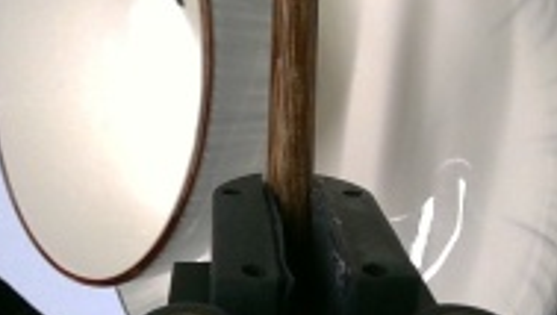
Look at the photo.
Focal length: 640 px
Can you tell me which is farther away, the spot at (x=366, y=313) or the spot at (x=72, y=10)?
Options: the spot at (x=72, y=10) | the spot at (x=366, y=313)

the spot at (x=72, y=10)

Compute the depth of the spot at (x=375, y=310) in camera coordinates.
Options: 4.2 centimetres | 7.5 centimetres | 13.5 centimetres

7.5 centimetres

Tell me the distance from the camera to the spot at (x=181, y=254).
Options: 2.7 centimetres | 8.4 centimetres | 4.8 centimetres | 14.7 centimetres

14.7 centimetres

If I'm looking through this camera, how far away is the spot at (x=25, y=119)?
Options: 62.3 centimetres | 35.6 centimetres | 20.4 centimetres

20.4 centimetres

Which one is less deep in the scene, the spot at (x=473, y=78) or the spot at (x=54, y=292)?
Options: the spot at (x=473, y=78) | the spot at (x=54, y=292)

the spot at (x=473, y=78)

